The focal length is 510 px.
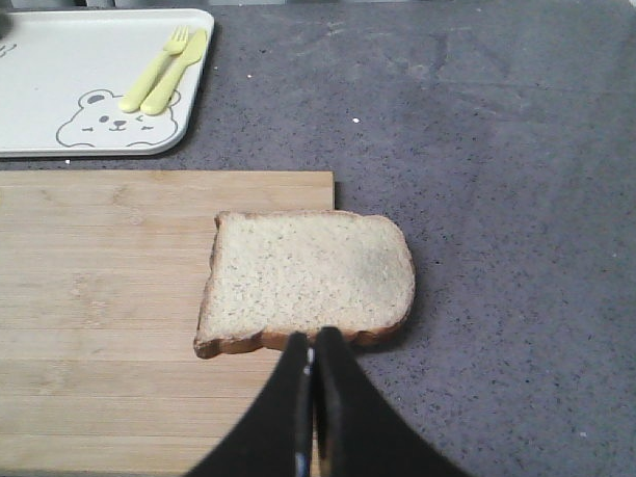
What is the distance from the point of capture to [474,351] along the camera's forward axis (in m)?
0.336

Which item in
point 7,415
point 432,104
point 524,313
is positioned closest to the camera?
point 7,415

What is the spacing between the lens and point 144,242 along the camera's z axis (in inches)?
15.00

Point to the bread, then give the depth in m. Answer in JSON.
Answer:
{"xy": [305, 279], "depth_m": 0.338}

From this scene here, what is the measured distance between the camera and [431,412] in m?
0.311

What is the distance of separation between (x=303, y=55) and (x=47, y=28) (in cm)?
32.1

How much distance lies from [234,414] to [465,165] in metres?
0.287

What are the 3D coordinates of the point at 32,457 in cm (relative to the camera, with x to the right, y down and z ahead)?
(-15.7, 12.0, 28.3)

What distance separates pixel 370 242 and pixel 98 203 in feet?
0.722

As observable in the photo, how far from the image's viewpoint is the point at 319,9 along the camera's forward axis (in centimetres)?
64.9

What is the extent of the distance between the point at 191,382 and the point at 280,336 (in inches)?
2.35

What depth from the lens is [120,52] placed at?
58.1cm

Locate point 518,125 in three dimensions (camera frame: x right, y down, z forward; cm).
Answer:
(18.8, -10.7, 48.5)

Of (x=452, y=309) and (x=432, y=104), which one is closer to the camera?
(x=452, y=309)

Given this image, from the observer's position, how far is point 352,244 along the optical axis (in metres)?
0.355

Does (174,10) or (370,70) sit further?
(174,10)

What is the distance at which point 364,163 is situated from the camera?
1.499ft

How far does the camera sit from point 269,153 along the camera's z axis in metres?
0.469
